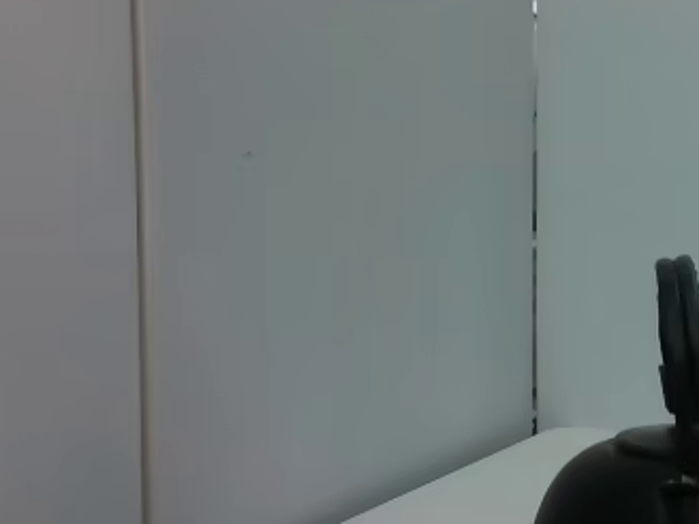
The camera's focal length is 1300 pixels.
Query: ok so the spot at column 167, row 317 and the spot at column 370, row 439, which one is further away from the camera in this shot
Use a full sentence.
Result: Measured from the camera, the farther of the spot at column 167, row 317 and the spot at column 370, row 439 is the spot at column 370, row 439.
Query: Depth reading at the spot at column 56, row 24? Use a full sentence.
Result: The camera sees the spot at column 56, row 24 at a depth of 0.551 meters.
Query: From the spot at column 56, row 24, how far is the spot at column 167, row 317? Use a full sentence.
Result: As the crow flies, the spot at column 56, row 24 to the spot at column 167, row 317 is 0.145 meters.
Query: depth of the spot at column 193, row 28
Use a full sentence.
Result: From the viewpoint of this photo, the spot at column 193, row 28 is 0.618 meters away.
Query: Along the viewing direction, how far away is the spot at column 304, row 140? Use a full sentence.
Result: The spot at column 304, row 140 appears at a camera distance of 0.694 meters.
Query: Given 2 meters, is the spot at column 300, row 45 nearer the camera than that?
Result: yes
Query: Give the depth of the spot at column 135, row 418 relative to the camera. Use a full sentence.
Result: Seen from the camera, the spot at column 135, row 418 lies at a depth of 0.605 meters.
